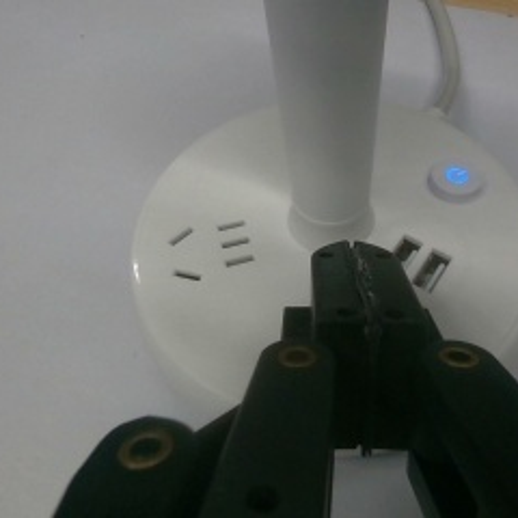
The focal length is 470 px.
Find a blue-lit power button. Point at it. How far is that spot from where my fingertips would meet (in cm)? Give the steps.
Where the fingertips would meet: at (340, 286), depth ≈ 11.2 cm
Blue-lit power button: at (454, 180), depth ≈ 13.7 cm
Ahead = object depth - fingertip depth = 13.7 - 11.2 = 2.5 cm
Right of the fingertips ≈ 3.5 cm
Down from the fingertips ≈ -2.9 cm
Straight-line distance = √(ahead² + right² + down²) = √(2.5² + 3.5² + (-2.9)²) = 5.2 cm
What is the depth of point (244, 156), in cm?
15.0
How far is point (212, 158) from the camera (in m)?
0.151
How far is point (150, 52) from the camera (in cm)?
24.2
